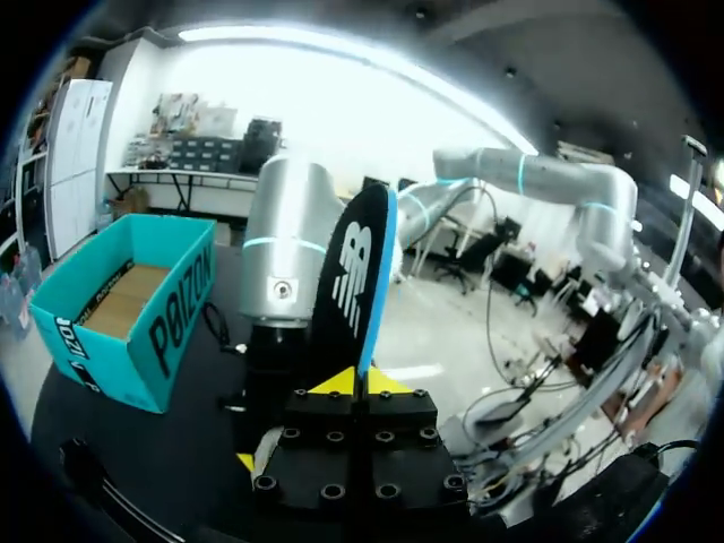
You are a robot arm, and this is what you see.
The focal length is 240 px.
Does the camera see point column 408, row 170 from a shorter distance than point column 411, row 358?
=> nope
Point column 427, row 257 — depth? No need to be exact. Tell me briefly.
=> Its depth is about 356 centimetres.
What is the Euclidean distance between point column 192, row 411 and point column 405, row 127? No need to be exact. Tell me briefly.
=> My estimate is 323 centimetres.
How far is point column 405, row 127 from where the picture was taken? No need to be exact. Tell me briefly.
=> Roughly 256 centimetres from the viewpoint.
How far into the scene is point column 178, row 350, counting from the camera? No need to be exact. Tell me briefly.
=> Estimated at 30 centimetres.
